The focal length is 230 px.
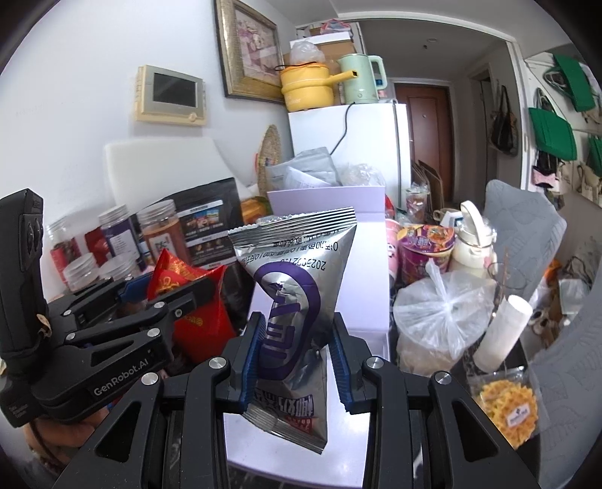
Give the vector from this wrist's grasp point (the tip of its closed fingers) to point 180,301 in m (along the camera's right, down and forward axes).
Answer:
(-0.074, -0.009, 0.002)

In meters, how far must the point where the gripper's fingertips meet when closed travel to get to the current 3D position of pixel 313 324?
0.043

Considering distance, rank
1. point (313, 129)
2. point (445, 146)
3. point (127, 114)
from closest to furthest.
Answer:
point (127, 114), point (313, 129), point (445, 146)

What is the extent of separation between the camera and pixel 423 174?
973 millimetres

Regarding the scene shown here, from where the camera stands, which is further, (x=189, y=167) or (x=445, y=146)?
(x=445, y=146)

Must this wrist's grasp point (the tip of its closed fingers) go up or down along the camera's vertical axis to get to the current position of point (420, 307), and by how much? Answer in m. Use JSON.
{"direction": "down", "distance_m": 0.033}

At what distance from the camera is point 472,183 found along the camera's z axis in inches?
94.46

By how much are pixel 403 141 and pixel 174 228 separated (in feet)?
2.939

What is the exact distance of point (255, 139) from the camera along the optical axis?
806 mm

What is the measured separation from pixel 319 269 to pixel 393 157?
937 millimetres

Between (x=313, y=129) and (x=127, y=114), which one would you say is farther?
(x=313, y=129)

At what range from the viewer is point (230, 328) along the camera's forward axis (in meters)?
0.373

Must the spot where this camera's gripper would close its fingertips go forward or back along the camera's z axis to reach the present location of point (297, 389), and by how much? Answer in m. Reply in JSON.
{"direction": "back", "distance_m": 0.040}

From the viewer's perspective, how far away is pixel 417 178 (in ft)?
3.043

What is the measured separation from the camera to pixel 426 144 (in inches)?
115.08

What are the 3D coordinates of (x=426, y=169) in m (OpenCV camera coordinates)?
(0.747, -0.499, 1.110)

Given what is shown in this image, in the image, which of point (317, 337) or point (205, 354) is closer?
point (317, 337)

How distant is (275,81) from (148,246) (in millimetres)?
926

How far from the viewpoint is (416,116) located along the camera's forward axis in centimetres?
276.4

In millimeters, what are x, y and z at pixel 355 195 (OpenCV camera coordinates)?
(109, -112, 403)

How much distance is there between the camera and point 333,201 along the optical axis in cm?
41.9

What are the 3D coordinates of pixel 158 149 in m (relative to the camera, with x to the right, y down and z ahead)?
(-0.322, -0.254, 0.433)

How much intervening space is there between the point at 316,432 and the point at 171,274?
14.5cm

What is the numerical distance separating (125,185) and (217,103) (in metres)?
0.423

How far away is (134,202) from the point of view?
38.8 centimetres

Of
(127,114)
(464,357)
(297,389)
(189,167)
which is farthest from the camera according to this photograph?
(189,167)

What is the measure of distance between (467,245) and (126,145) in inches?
28.68
